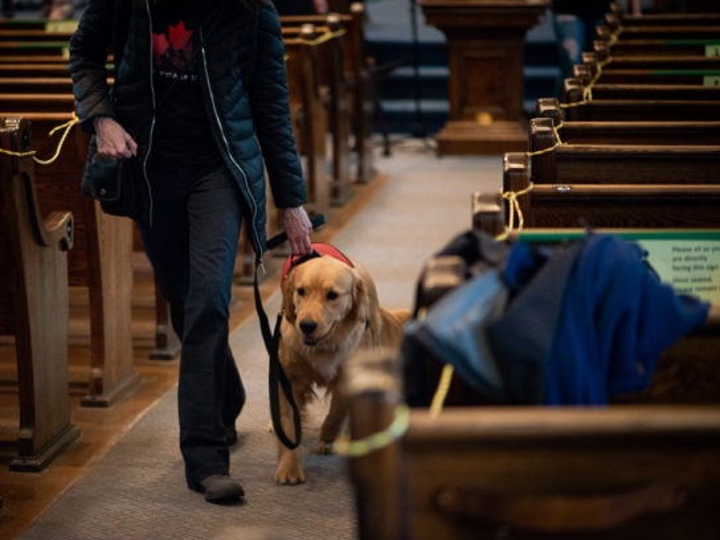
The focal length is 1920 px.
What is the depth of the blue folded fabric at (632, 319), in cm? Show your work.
Edges: (558, 319), (719, 319)
Physical size: about 22.6 cm
Apparent size = 719 - 558 = 161 px
Depth = focal length * physical size / apparent size = 1920 * 22.6 / 161 = 269.5 cm
